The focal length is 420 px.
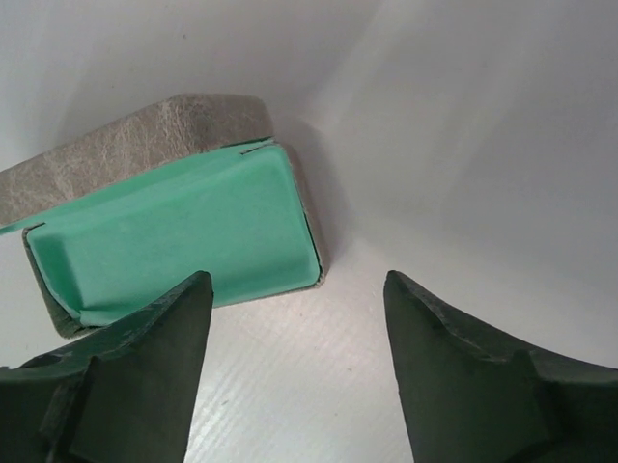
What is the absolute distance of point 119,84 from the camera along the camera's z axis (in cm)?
20.3

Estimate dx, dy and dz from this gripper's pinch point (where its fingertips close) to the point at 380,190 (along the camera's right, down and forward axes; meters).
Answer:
(0.035, -0.035, 0.032)

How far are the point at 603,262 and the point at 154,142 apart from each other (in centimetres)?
17.1

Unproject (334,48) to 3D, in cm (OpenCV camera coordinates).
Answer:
(1.1, -7.6, 17.3)

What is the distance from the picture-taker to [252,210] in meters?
0.197

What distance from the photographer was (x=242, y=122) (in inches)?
5.30

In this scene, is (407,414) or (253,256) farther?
(253,256)

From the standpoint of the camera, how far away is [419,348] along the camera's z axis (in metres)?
0.106

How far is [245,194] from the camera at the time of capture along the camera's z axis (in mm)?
196

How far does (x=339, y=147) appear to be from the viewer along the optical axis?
7.14 inches

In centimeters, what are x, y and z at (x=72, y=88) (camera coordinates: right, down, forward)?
(-12.2, -7.4, 21.0)

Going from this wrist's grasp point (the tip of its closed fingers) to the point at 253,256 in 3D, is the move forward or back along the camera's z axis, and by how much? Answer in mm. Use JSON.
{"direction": "forward", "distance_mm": 53}

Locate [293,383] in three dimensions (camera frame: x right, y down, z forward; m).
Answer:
(-0.008, 0.079, 0.214)

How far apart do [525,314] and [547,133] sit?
75 millimetres

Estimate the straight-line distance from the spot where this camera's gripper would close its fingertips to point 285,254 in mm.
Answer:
49

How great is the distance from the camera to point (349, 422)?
0.211 meters

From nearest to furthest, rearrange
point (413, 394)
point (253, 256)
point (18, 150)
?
point (413, 394) < point (253, 256) < point (18, 150)

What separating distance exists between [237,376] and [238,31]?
0.172m

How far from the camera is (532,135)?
0.161 metres

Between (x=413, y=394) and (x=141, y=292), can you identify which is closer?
(x=413, y=394)

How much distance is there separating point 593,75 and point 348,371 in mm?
161

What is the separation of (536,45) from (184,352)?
0.162 metres

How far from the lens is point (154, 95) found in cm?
19.9

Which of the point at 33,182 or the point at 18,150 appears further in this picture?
the point at 18,150

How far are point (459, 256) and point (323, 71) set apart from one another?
0.097m

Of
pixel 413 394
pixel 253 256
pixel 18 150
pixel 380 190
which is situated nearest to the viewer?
pixel 413 394

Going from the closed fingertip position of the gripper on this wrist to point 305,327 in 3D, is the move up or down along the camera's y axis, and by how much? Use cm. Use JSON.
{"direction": "down", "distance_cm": 3.0}
